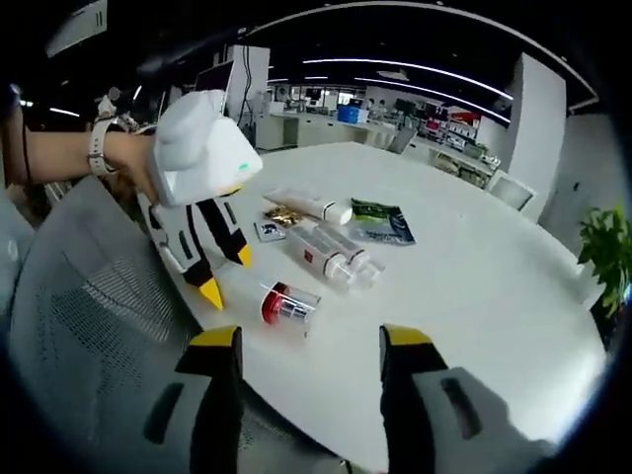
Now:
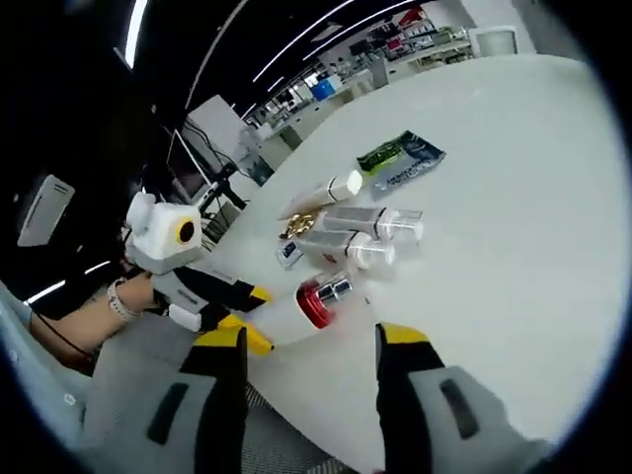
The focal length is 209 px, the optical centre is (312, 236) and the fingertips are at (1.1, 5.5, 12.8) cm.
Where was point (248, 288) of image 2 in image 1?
[240, 243]
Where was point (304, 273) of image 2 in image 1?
[278, 254]
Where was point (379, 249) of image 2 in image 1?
[348, 272]
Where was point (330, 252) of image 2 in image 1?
[313, 253]
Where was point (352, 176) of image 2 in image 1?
[347, 211]
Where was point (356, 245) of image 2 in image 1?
[335, 261]
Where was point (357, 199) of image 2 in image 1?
[340, 229]
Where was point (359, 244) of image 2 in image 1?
[337, 262]
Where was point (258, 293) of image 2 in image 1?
[242, 254]
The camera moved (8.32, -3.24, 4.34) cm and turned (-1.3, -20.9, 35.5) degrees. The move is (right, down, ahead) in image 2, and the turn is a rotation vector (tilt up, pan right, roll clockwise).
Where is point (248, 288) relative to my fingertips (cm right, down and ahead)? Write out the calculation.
In image 1: (240, 243)
Lens distortion: small
With the camera's turn undone = (240, 243) rotated by (1.3, 20.9, -35.5) degrees = (329, 254)
Parallax in x = 329 - 248 = 81 px
Pixels from centre = 329 - 312 = 17 px
Depth = (focal length · move right - pixels from centre · move ahead) / parallax = (209 · 8.32 - 17 · 4.34) / 81 = (1738.88 - 73.78) / 81 = 1665.1 / 81 = 20.6 cm
Right of the camera ≈ -6.7 cm
Down from the camera ≈ 5.5 cm
Offset = (right, down, depth) - fingertips = (-6.7, 5.5, 20.6) - (1.1, 5.5, 12.8) = (-7.8, 0.0, 7.8) cm
Between the fingers? no
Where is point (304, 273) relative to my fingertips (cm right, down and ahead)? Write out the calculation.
In image 1: (278, 254)
Lens distortion: small
With the camera's turn undone = (278, 254) rotated by (1.3, 20.9, -35.5) degrees = (366, 243)
Parallax in x = 366 - 304 = 62 px
Pixels from centre = 366 - 312 = 54 px
Depth = (focal length · move right - pixels from centre · move ahead) / parallax = (209 · 8.32 - 54 · 4.34) / 62 = (1738.88 - 234.36) / 62 = 1504.52 / 62 = 24.3 cm
Right of the camera = (x - centre x) · depth / focal length = (304 - 312) · 24.3 / 209 = -0.9 cm
Down from the camera = (y - centre y) · depth / focal length = (273 - 236) · 24.3 / 209 = 4.3 cm
Offset = (right, down, depth) - fingertips = (-0.9, 4.3, 24.3) - (1.1, 5.5, 12.8) = (-2.0, -1.2, 11.5) cm
Between the fingers? no
